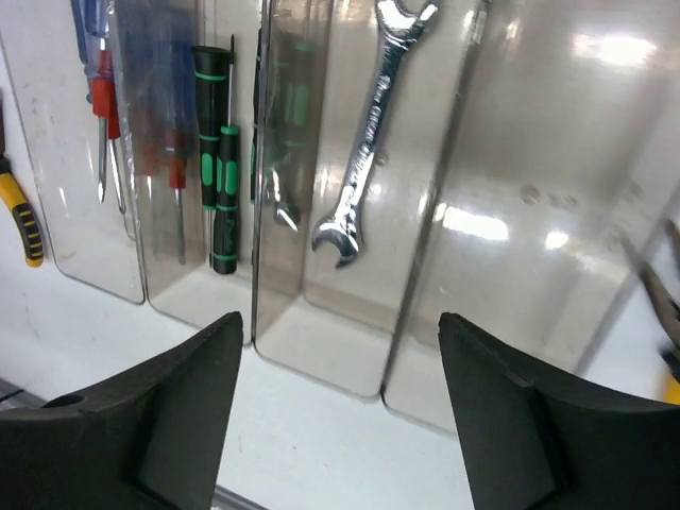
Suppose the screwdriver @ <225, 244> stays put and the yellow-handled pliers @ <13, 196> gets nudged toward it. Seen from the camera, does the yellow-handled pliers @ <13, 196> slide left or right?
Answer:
Right.
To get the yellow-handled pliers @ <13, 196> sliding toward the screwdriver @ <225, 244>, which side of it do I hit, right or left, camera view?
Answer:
Left.
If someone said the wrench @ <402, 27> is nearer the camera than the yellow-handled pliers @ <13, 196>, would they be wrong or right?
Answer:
Right.
